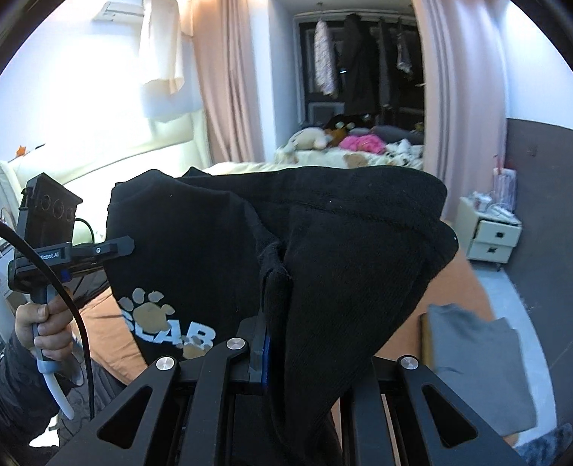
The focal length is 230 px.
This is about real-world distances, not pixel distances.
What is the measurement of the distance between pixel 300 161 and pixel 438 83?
1.152 metres

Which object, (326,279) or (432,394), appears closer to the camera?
(432,394)

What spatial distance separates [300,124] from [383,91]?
1013mm

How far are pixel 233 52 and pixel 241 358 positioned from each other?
212.6cm

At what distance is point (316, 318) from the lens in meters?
0.077

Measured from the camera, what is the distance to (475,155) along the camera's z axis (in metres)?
1.204

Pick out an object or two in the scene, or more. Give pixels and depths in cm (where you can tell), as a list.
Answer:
- black sweatshirt (346, 272): 7.6 cm
- open wardrobe (361, 68): 161.1 cm
- folded grey garment (474, 358)

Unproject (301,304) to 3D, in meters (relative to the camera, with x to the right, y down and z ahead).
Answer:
(0.005, 0.025, 0.081)

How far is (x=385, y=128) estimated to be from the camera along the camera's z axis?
1.675 m

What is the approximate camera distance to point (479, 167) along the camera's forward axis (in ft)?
3.995

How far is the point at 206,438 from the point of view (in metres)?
0.038

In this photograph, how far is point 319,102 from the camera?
2274 millimetres

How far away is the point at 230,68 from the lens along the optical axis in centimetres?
159.4

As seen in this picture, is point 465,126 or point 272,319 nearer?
point 272,319

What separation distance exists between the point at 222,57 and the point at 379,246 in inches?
86.79

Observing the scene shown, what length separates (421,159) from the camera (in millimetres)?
1519

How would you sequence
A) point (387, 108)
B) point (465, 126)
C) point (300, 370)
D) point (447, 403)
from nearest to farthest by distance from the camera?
point (447, 403), point (300, 370), point (465, 126), point (387, 108)

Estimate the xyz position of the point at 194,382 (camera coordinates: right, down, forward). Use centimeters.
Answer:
(-2.9, 4.7, 6.2)
